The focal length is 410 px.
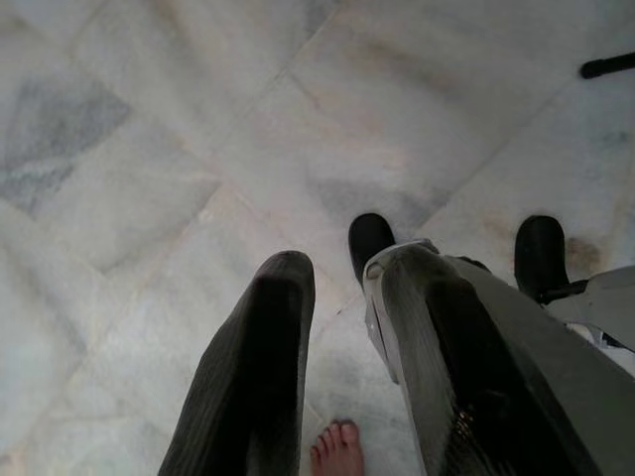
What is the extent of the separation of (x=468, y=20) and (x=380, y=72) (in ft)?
0.504

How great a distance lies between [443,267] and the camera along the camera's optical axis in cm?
8.5

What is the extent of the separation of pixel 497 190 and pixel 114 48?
658 millimetres

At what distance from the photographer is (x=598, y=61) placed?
0.583 m

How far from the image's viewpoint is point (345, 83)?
2.060ft

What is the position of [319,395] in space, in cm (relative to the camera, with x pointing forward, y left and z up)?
(67.7, 0.4, -26.9)

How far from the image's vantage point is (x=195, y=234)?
0.662 meters

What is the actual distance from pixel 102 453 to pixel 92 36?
71.8cm

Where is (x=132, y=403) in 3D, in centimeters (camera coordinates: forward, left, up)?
(69.8, 33.3, -29.2)

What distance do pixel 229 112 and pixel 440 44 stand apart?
0.345 metres

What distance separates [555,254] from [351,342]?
0.346m

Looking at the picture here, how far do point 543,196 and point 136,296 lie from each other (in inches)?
26.98

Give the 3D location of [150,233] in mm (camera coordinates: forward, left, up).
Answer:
(667, 287, 5)

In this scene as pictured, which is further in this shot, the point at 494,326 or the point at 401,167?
the point at 401,167

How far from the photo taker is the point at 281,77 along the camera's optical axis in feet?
2.076

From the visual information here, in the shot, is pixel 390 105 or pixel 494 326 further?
pixel 390 105

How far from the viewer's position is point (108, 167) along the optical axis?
0.662 meters

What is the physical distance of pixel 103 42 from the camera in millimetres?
649

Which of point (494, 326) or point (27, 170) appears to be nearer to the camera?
point (494, 326)

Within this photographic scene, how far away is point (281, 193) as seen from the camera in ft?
2.129

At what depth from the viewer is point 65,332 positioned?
0.693 meters
